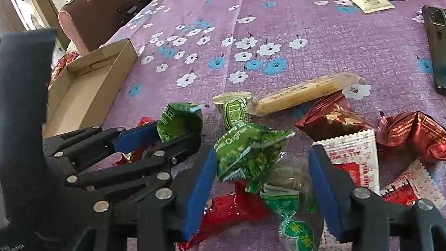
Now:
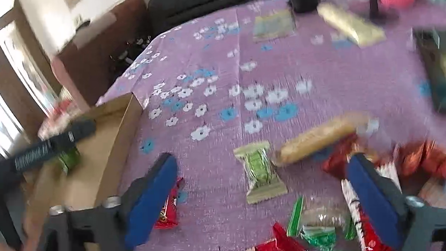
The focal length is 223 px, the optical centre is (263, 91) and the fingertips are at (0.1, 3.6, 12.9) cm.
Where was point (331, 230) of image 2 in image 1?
[295, 194]
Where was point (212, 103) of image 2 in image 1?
[203, 52]
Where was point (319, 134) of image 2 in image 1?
[302, 89]
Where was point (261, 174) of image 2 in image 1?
[237, 123]
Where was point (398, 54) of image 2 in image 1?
[403, 27]
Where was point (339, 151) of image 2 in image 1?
[320, 109]
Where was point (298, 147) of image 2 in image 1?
[278, 100]
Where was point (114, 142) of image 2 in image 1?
[101, 84]
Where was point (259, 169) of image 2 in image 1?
[236, 118]
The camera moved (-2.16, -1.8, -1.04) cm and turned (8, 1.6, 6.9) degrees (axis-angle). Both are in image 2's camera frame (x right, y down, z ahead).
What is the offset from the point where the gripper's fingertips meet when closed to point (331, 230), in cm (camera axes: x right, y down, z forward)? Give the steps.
Match in image 1: (295, 194)
Lens distortion: too large to triangulate
Depth ≈ 12.0 cm
Right of the camera ≈ 4.4 cm
Down from the camera ≈ 9.1 cm
Offset = (right, down, depth) - fingertips = (4.4, 9.1, 12.0) - (0.1, 3.6, 12.9) = (4.3, 5.5, -0.9) cm
If I closed now, would that point be between the fingertips? no
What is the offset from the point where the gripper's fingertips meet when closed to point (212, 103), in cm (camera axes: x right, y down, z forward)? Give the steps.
Match in image 1: (203, 52)
Lens distortion: too large to triangulate
Depth ≈ 29.9 cm
Right of the camera ≈ -7.0 cm
Down from the camera ≈ 1.6 cm
Offset = (right, down, depth) - fingertips = (-7.0, 1.6, 29.9) - (0.1, 3.6, 12.9) = (-7.1, -2.0, 17.0) cm
If I closed now, would that point be between the fingertips? no
